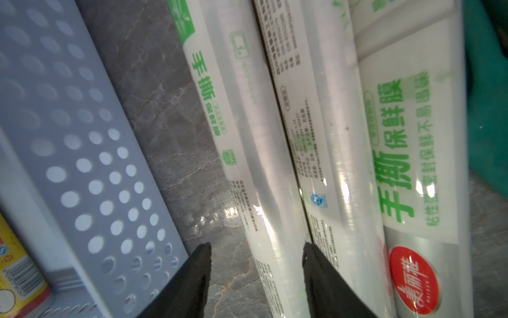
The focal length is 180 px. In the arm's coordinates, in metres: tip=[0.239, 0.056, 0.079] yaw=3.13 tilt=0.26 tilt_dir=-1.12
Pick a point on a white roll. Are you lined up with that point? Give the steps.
White roll: pixel (247, 165)
Spot straight below the gripper: (258, 233)
Offset right in the image ≈ -0.007 m
Offset up in the image ≈ 0.041 m
Image right, in the arm's axes = (cos(yaw), sin(yaw)) = (cos(3.13), sin(3.13)) = (-1.000, 0.012)
Image up, in the arm's axes = (-sin(yaw), cos(yaw)) = (-0.012, -1.000)
Move = offset right × image right + offset up × image up = -0.007 × (-1.000, 0.012) + 0.041 × (-0.012, -1.000) = (0.007, -0.041) m
New position = tip + move = (0.239, 0.056) + (0.007, -0.041) = (0.246, 0.015) m
Length of the move = √(0.007² + (-0.041)²) = 0.042 m
Lined up (within 0.02 m)? 0.042 ≥ 0.02, so no
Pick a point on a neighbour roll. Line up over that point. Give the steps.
Neighbour roll: pixel (323, 137)
Spot straight below the gripper: (258, 233)
Offset right in the image ≈ 0.034 m
Offset up in the image ≈ 0.057 m
Image right, in the arm's axes = (cos(yaw), sin(yaw)) = (cos(3.13), sin(3.13)) = (-1.000, 0.012)
Image up, in the arm's axes = (-sin(yaw), cos(yaw)) = (-0.012, -1.000)
Move = offset right × image right + offset up × image up = 0.034 × (-1.000, 0.012) + 0.057 × (-0.012, -1.000) = (-0.035, -0.057) m
New position = tip + move = (0.239, 0.056) + (-0.035, -0.057) = (0.204, -0.001) m
Length of the move = √((-0.035)² + (-0.057)²) = 0.067 m
Lined up before moving (within 0.02 m)? 0.067 ≥ 0.02, so no
